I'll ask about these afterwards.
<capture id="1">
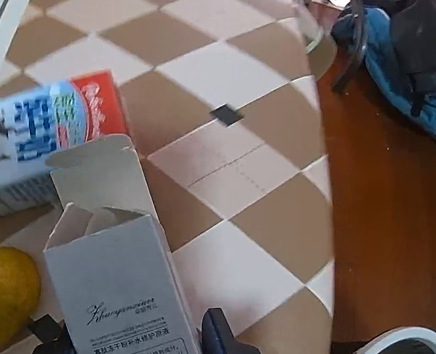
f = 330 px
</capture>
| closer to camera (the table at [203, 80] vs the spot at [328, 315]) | spot at [328, 315] |
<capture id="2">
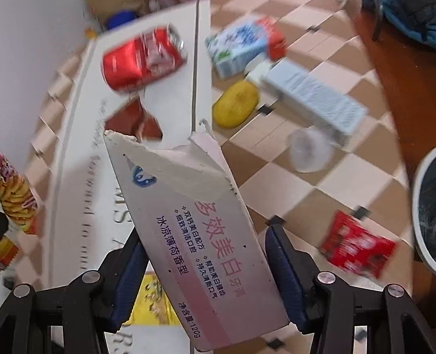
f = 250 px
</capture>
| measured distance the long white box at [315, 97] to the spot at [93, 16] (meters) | 1.14 |
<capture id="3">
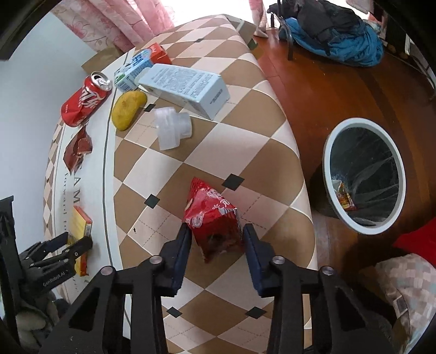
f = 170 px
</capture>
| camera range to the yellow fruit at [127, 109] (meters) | 0.17 |
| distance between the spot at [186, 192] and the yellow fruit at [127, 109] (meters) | 0.13 |
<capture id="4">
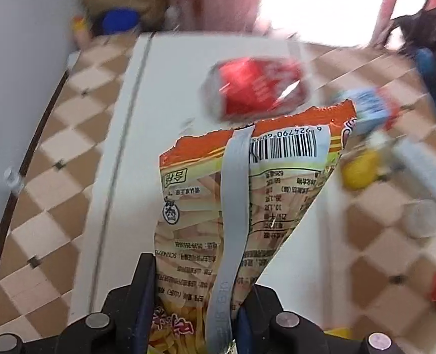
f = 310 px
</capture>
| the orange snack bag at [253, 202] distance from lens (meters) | 0.09 |
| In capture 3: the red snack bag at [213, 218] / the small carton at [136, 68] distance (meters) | 0.22 |
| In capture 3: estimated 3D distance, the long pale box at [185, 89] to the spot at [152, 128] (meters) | 0.07 |
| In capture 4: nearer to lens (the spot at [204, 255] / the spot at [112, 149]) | spot at [204, 255] |
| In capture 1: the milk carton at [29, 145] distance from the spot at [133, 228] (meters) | 0.07 |
